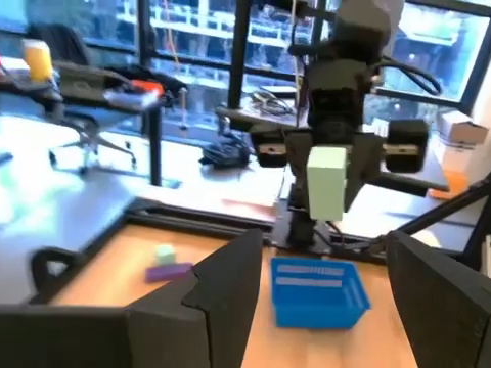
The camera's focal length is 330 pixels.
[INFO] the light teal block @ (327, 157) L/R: right
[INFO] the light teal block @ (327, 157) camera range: 29 cm
